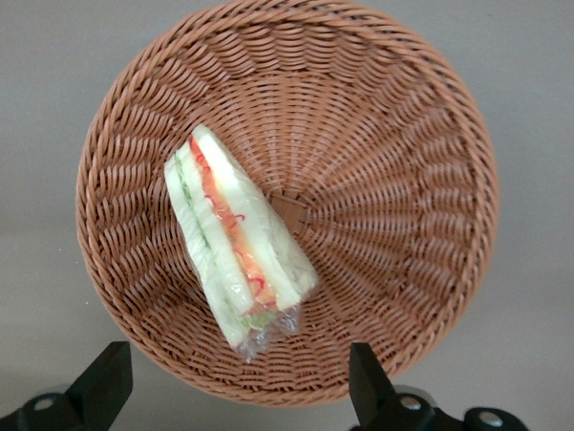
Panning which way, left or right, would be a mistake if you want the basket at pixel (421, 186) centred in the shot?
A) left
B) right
A) left
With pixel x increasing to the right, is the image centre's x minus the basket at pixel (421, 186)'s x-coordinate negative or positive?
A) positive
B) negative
B) negative
